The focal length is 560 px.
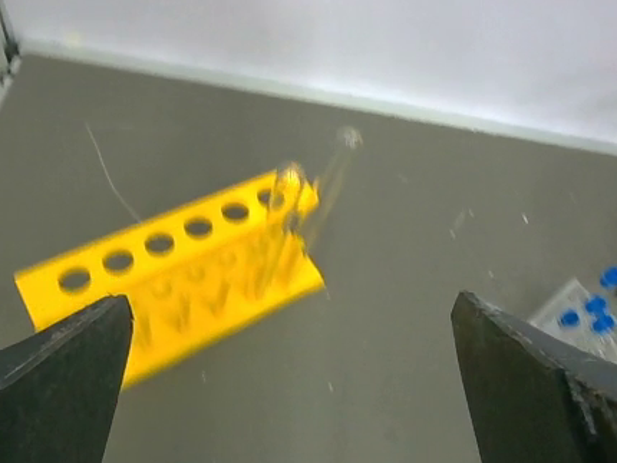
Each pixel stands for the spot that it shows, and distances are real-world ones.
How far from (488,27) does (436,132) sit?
0.404 feet

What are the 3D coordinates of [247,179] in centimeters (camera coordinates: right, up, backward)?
(-6.2, 5.2, -56.6)

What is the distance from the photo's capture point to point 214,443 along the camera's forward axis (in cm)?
42.5

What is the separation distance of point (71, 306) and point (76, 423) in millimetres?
276

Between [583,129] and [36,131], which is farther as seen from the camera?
[583,129]

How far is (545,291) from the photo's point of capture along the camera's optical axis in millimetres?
564

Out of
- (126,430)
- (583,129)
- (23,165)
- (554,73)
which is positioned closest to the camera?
(126,430)

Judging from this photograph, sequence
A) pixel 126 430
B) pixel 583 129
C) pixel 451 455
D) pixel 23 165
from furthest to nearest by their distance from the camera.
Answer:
pixel 583 129
pixel 23 165
pixel 451 455
pixel 126 430

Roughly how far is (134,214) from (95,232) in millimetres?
39

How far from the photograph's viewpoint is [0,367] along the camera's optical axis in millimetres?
92

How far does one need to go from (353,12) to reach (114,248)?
1.189 feet

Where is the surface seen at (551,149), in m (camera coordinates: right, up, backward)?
(0.290, 0.097, -0.678)

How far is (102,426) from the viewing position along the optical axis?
12.6cm

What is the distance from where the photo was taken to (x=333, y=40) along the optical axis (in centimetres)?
61.8

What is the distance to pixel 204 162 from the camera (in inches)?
22.30

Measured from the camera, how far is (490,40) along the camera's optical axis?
2.010ft

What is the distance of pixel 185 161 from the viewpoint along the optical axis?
0.563m

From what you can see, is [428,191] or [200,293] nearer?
[200,293]

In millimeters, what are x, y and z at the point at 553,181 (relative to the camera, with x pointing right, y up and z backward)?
(279, 57, -650)

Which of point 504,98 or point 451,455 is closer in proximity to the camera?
point 451,455

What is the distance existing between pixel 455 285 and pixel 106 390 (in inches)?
18.02

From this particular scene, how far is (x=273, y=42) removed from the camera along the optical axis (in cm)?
62.2

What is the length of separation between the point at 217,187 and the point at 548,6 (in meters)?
0.383
